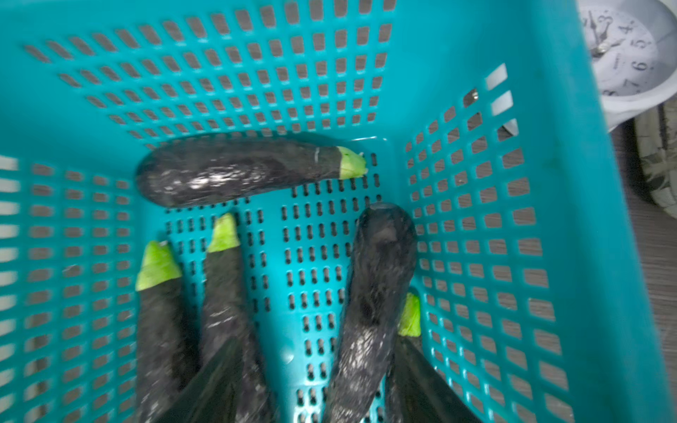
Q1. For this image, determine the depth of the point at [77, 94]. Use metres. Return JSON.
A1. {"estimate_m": 0.12}

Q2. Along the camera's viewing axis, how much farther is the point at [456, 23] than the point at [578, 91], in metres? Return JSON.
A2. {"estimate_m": 0.03}

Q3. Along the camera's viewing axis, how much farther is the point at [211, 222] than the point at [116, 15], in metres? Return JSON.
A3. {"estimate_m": 0.09}

